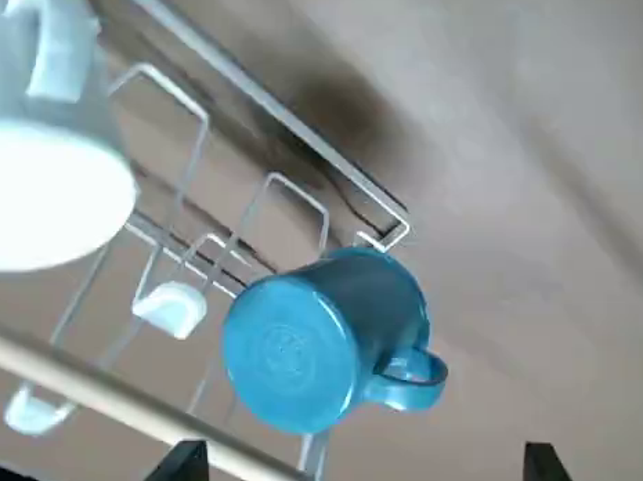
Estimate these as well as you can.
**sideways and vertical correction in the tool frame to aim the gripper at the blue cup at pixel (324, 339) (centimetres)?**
Left 2.0 centimetres, up 2.2 centimetres.

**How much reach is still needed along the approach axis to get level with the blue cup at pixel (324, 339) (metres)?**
Around 0.046 metres.

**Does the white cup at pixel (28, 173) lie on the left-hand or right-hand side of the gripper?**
Left.

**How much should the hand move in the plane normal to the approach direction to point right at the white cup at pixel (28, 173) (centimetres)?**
Left 9.8 centimetres, up 8.0 centimetres.

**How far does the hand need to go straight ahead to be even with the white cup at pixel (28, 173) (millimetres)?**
Around 6 millimetres.

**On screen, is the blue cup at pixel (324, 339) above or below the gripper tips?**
Above.

